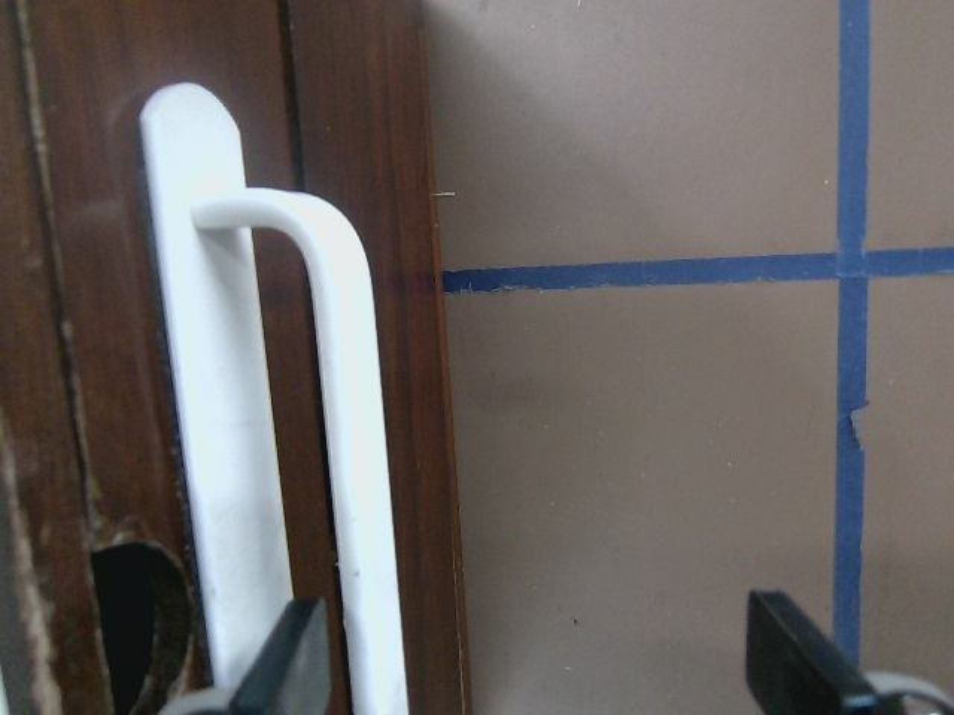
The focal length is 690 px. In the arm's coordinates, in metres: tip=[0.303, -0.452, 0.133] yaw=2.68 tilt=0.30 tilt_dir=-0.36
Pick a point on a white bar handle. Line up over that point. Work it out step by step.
White bar handle: pixel (203, 204)
Where the gripper would land: (603, 458)
Offset right in the image ≈ -0.057 m
Offset up in the image ≈ 0.093 m
Image right, in the arm's axes = (cos(yaw), sin(yaw)) = (cos(2.68), sin(2.68)) = (-0.895, 0.445)
Image up, in the arm's axes = (-sin(yaw), cos(yaw)) = (-0.445, -0.895)
Move = offset right × image right + offset up × image up = -0.057 × (-0.895, 0.445) + 0.093 × (-0.445, -0.895) = (0.010, -0.109) m
Goal = tip + move = (0.303, -0.452) + (0.010, -0.109) = (0.313, -0.561) m
Length of the move = √(0.010² + (-0.109)²) = 0.109 m
Lined up before the move (within 0.02 m)? 0.109 ≥ 0.02, so no
